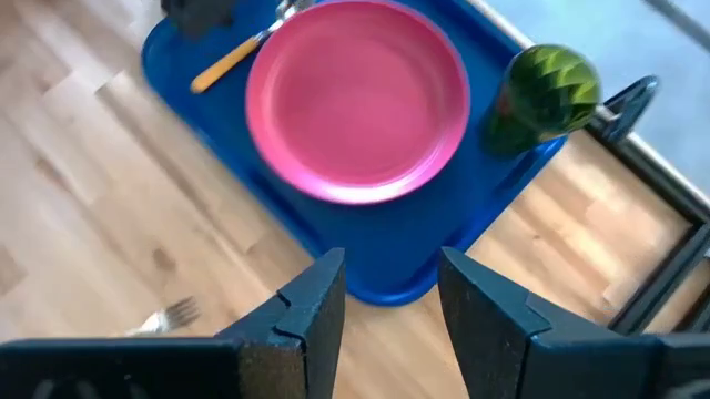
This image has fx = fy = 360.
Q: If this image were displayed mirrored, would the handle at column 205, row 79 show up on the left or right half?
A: Right.
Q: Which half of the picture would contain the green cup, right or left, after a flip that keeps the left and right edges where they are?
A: Right.
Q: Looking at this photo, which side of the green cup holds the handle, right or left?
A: Left.
